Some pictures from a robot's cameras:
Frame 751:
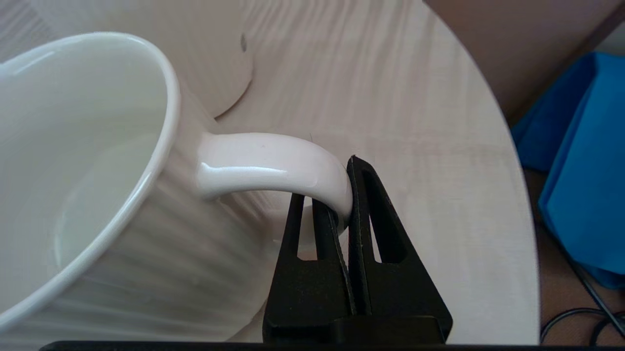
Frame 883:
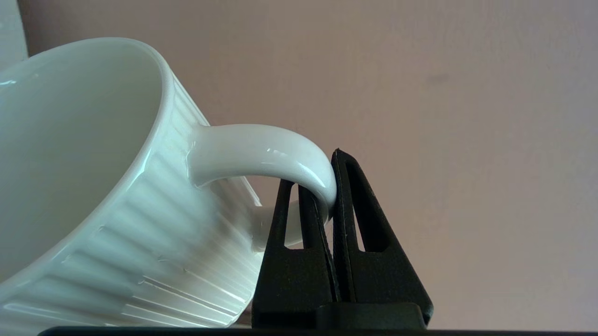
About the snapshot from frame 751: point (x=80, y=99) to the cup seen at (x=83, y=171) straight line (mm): 30
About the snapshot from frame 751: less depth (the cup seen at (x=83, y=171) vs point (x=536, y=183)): cup seen at (x=83, y=171)
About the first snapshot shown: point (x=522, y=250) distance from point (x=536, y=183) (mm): 397
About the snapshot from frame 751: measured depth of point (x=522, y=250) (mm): 149
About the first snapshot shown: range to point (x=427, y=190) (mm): 166
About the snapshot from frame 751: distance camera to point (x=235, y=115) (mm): 202
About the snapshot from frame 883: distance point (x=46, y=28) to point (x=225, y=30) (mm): 163
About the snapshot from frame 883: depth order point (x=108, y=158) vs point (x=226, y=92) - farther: point (x=226, y=92)
